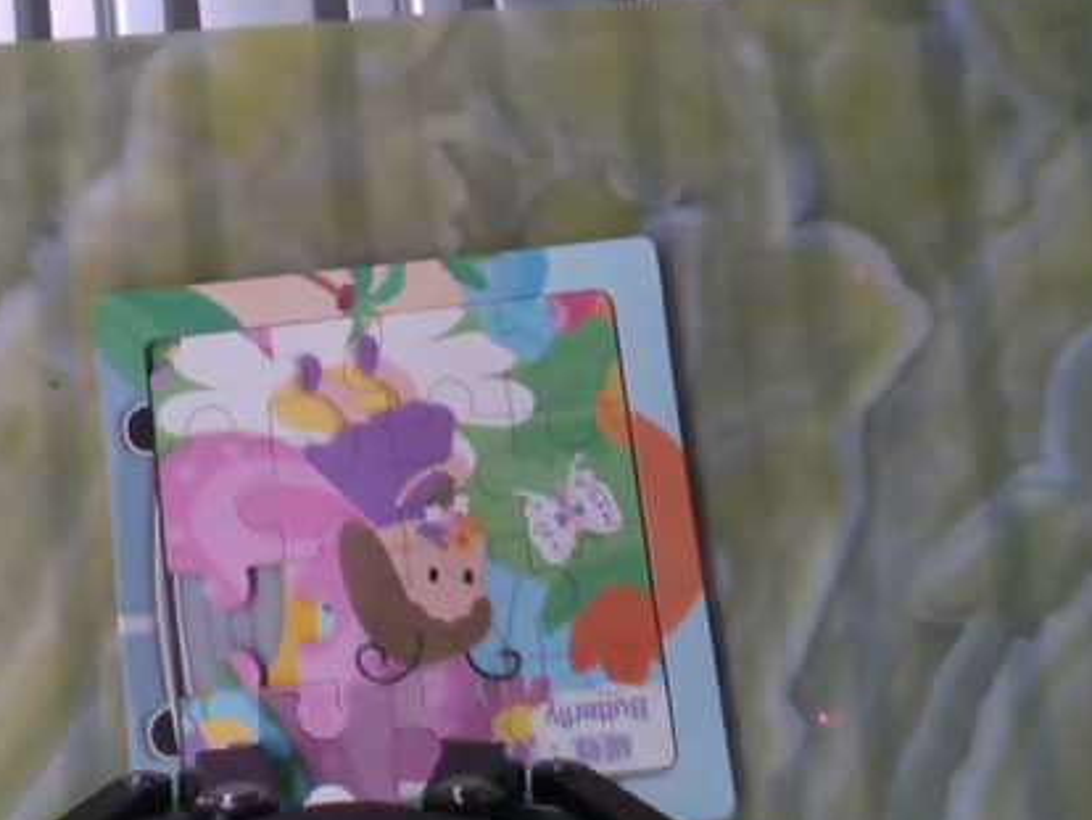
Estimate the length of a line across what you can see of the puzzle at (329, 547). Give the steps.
Physical size ~ 12.6 cm
Edges: (152, 571), (649, 505)
Apparent size = sqrt((649 - 152)**2 + (571 - 505)**2) = 501 px
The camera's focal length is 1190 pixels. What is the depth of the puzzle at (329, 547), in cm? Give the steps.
Distance from the camera = focal length * physical size / apparent size = 1190 * 12.6 / 501 = 29.9 cm
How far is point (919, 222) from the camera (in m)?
0.314
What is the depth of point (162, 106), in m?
0.317
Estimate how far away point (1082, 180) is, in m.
0.315
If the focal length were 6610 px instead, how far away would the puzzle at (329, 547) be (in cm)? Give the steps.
Distance from the camera = focal length * physical size / apparent size = 6610 * 12.6 / 501 = 166.2 cm
